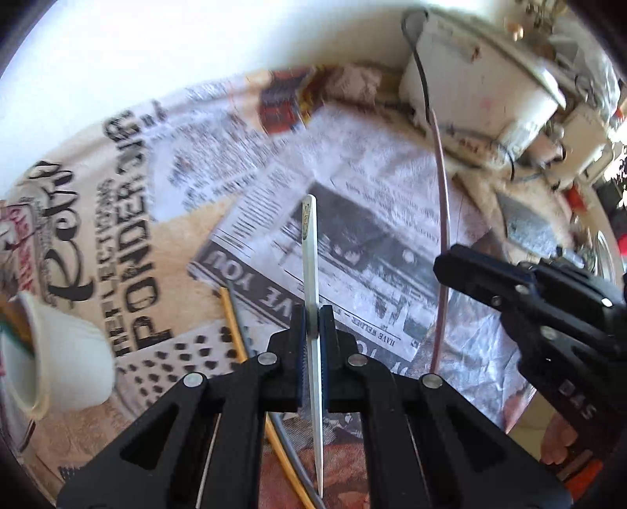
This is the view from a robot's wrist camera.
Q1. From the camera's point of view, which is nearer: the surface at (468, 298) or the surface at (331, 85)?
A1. The surface at (468, 298).

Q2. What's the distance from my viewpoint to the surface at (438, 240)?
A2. 24.3 cm.

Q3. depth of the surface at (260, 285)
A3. 19.4 cm.

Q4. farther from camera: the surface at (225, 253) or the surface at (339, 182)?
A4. The surface at (339, 182).

